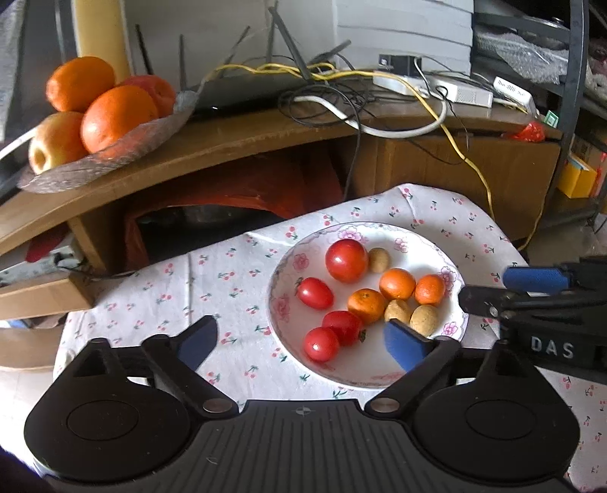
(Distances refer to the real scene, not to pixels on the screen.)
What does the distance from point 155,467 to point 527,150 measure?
1.921ft

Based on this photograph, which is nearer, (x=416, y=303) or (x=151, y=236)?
(x=416, y=303)

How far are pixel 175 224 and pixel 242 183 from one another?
4.56 inches

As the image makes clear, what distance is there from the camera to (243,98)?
337mm

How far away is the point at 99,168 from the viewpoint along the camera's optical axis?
0.719 ft

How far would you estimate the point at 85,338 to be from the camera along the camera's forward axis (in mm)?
252

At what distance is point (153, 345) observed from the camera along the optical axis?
0.088 m

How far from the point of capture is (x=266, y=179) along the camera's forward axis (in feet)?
1.250

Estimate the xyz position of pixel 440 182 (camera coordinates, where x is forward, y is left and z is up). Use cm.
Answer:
(36.9, -20.0, 10.8)

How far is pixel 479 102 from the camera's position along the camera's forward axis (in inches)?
15.88

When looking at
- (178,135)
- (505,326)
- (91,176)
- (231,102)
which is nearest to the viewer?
(505,326)

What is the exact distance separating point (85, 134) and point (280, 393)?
0.304 m

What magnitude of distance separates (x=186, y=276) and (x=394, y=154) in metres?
0.300

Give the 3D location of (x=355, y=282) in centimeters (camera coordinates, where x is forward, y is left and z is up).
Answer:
(28.1, -5.3, -2.6)

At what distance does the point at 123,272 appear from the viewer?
1.112 feet

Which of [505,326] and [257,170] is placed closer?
[505,326]

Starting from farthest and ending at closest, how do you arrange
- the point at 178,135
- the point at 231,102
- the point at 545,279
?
1. the point at 231,102
2. the point at 178,135
3. the point at 545,279

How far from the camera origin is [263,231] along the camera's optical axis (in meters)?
0.348

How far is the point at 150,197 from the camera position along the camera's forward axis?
361 millimetres

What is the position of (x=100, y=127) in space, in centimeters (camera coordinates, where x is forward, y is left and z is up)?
(19.5, 18.9, 12.1)

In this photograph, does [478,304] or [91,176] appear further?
[91,176]

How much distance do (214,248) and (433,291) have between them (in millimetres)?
253

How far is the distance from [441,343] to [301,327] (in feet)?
0.536
